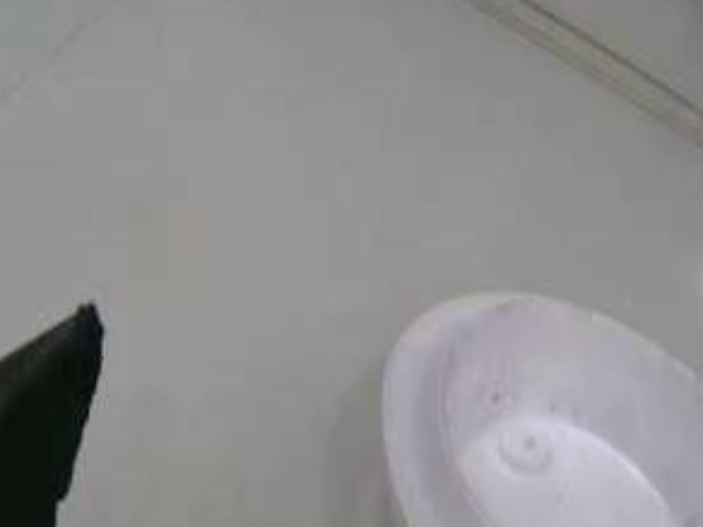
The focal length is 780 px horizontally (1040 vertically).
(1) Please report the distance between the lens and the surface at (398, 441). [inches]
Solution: 6.8 inches.
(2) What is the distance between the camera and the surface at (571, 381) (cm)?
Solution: 20.9 centimetres.
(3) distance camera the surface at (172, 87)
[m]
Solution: 0.271 metres.
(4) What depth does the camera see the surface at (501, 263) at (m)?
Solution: 0.246 metres.
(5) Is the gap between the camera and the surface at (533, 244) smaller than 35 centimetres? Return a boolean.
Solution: True
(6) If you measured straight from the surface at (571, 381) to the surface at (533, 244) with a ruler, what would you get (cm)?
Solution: 5.6 centimetres.
